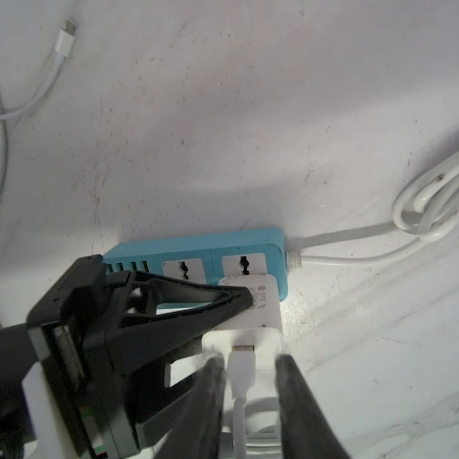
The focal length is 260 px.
[INFO] fingertips to the connector @ (65,40) (centimeters): 26.9
